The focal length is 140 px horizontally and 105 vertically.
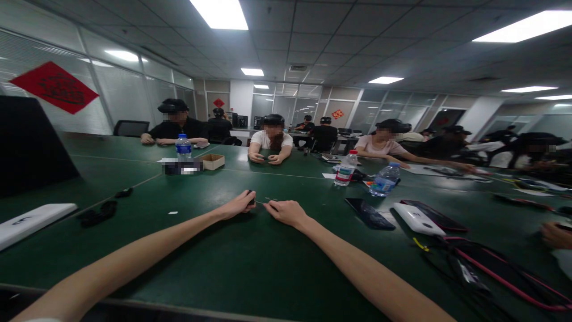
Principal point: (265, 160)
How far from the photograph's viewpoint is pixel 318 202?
534mm

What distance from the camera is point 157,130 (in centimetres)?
156.5

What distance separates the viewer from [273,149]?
1.34 m

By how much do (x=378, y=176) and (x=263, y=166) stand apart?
0.57 metres

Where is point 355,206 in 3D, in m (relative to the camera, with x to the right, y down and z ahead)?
(0.333, 0.225, 0.530)

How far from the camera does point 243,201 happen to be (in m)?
0.41

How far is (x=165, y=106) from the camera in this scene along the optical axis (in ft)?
4.57

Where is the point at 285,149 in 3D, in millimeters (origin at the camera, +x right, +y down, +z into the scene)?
(165, -122, 1168)

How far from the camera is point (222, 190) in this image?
1.948ft

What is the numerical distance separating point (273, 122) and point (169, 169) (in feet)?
3.01

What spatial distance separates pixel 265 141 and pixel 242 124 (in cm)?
309.2

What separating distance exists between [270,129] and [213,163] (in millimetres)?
746

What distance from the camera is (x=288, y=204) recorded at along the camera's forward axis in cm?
41.0

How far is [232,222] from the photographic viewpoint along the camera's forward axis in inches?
15.84

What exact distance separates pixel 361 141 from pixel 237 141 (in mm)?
2871

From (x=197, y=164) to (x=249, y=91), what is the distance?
667.6 centimetres

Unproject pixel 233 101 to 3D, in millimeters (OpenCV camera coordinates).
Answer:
(-1493, -3641, 6663)

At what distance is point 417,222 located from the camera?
0.44 metres
